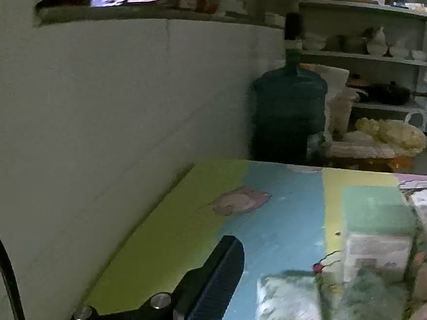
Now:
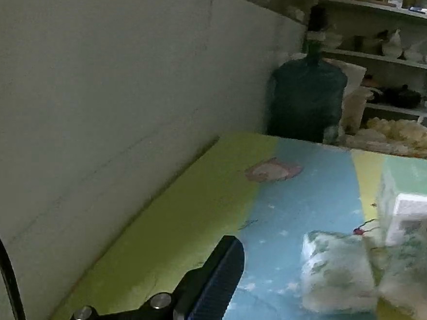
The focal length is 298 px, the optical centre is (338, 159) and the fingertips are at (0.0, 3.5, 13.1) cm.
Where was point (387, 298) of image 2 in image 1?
out of view
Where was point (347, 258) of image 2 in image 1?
[296, 304]
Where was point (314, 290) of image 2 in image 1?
out of view
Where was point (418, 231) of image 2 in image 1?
[373, 270]
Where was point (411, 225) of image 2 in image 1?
[366, 263]
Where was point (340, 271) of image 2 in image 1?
[288, 318]
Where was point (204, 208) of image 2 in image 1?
[172, 247]
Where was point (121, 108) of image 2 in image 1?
[83, 159]
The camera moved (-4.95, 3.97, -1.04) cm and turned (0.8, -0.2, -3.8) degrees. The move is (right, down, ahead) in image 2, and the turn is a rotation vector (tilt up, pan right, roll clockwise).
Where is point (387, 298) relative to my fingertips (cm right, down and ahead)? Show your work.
Match in image 1: out of view, so can't triangulate
Estimated depth ≈ 20.3 cm
Right of the camera ≈ 3.6 cm
Down from the camera ≈ 10.4 cm
From the fingertips = (right, down, depth) - fingertips = (3.6, 10.4, 20.3) - (0.0, 3.5, 13.1) = (3.6, 6.9, 7.2) cm
Between the fingers? no
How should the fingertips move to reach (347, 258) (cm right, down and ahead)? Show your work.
Match in image 1: (296, 304)
Lens distortion: too large to triangulate
Estimated depth ≈ 23.1 cm
Right of the camera ≈ 0.7 cm
Down from the camera ≈ 8.0 cm
From the fingertips = (right, down, depth) - fingertips = (0.7, 8.0, 23.1) - (0.0, 3.5, 13.1) = (0.7, 4.5, 10.0) cm
Between the fingers? no
